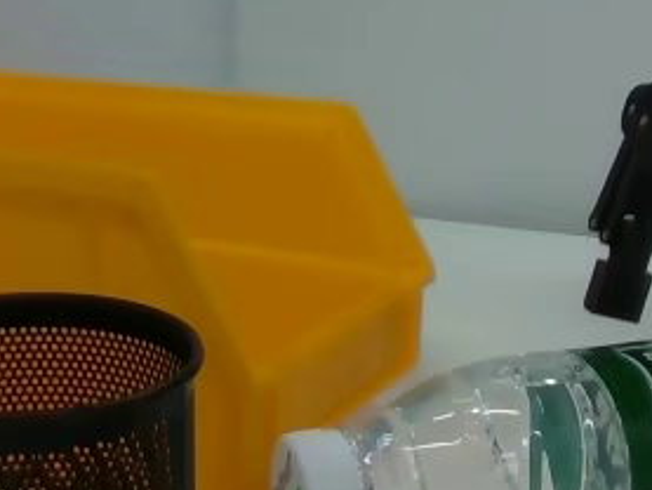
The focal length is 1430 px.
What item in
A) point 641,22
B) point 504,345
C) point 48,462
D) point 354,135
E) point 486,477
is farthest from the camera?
point 641,22

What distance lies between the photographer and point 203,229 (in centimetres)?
58.3

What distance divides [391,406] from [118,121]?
0.204 metres

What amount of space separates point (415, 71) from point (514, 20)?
68 mm

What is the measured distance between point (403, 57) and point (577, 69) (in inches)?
4.08

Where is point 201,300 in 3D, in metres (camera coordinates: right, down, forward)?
(-0.037, 0.017, 0.429)

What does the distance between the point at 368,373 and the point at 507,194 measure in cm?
37.7

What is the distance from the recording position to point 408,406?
0.442 meters

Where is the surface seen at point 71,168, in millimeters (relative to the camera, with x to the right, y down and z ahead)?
(-79, -24, 441)

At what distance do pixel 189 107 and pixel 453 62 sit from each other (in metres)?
0.319

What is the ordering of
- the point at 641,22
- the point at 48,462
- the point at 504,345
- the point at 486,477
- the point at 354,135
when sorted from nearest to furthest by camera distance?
the point at 48,462 → the point at 486,477 → the point at 354,135 → the point at 504,345 → the point at 641,22

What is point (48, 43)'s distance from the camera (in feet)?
2.282

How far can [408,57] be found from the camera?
868 millimetres

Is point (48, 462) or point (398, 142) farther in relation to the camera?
point (398, 142)

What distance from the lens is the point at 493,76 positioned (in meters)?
0.855

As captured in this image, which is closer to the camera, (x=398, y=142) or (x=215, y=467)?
(x=215, y=467)

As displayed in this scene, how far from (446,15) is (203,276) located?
463 mm

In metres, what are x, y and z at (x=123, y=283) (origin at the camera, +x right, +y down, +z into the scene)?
(-0.063, 0.012, 0.445)

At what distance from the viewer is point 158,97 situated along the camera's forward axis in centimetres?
58.3

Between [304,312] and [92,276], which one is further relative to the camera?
[304,312]

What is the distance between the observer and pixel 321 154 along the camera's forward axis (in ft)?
1.801

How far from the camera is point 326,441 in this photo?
0.420m

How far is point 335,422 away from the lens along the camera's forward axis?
495 millimetres
